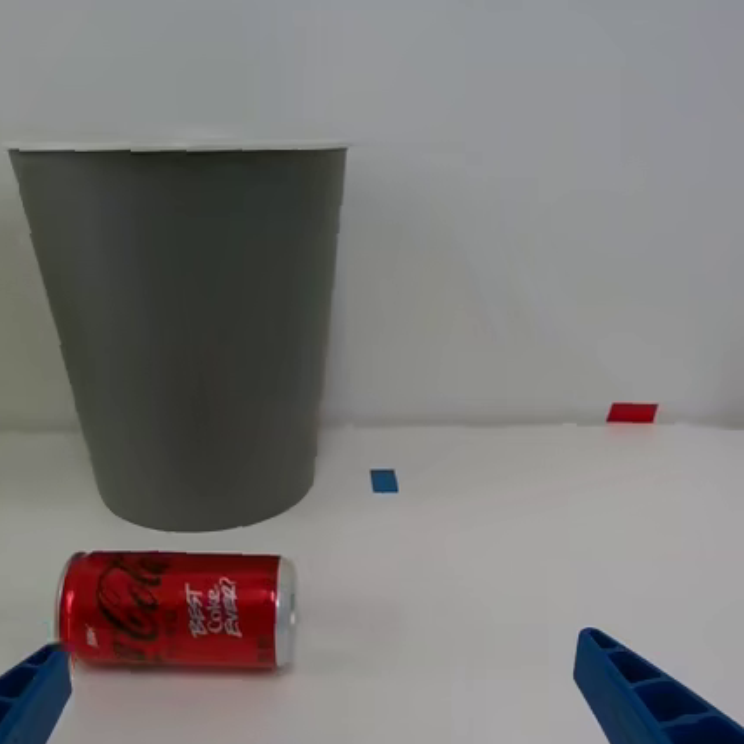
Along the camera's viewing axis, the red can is 303 millimeters out.
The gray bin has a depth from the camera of 378 millimeters.
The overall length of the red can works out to 106 millimeters.
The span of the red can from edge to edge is 54 millimeters.
